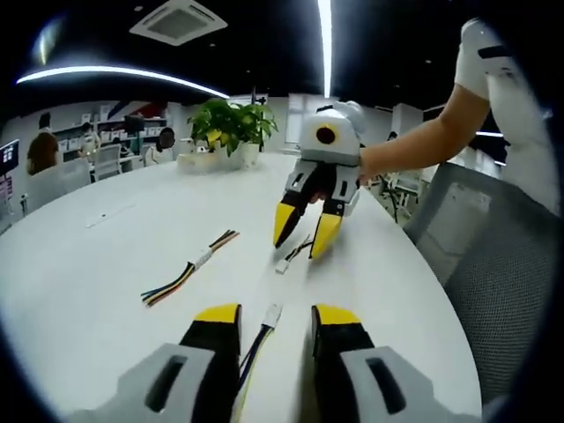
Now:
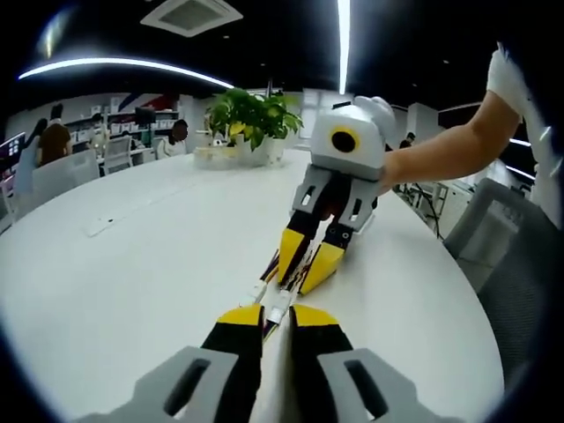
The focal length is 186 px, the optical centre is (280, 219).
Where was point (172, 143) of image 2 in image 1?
[159, 150]
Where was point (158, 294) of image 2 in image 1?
[139, 259]
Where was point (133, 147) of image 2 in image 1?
[122, 155]
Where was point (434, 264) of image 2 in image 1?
[383, 243]
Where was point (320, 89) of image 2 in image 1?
[305, 93]
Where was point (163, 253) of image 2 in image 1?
[146, 234]
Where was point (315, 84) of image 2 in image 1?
[301, 88]
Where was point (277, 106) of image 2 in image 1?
[250, 113]
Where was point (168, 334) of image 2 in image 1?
[142, 281]
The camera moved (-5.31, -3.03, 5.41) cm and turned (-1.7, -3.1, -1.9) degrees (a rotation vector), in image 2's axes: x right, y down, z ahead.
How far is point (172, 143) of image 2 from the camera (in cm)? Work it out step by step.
Same point in image 1: (159, 150)
Lens distortion: too large to triangulate
Depth by eye: about 179.5 cm
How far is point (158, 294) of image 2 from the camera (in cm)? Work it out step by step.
Same point in image 1: (139, 259)
Lens distortion: too large to triangulate
Depth by eye: about 13.1 cm
